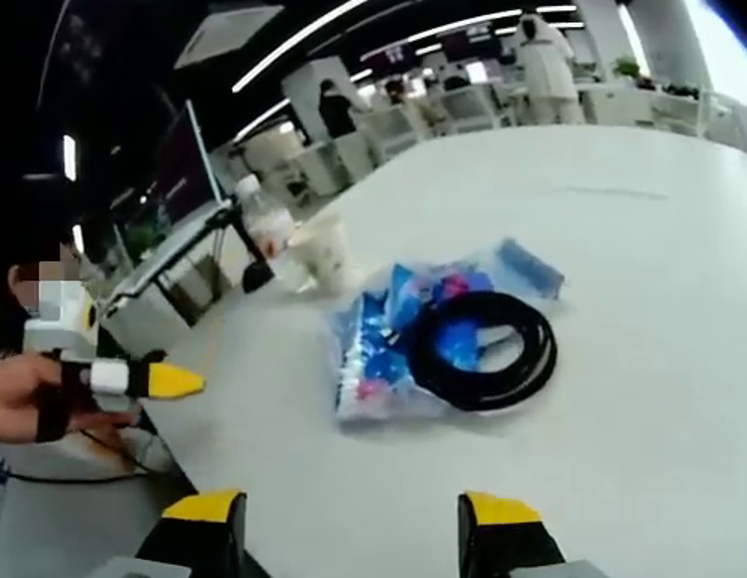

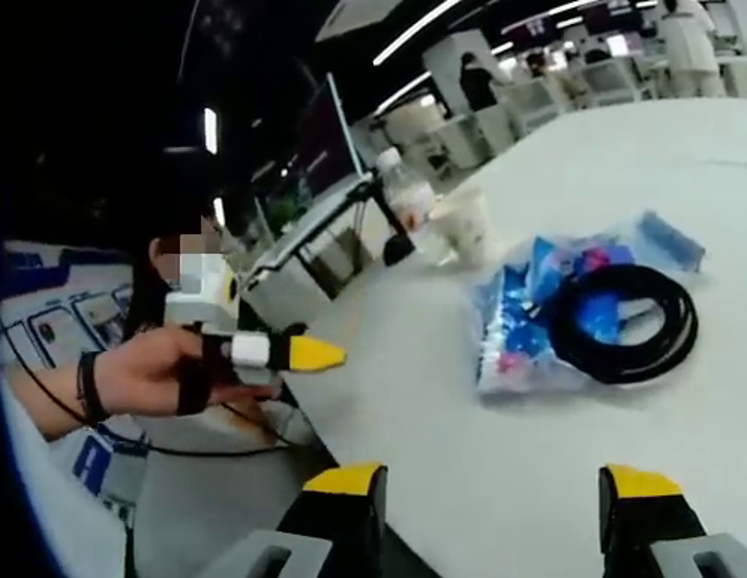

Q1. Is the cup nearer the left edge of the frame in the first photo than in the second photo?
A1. yes

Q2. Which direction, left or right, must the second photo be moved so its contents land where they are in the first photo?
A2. left

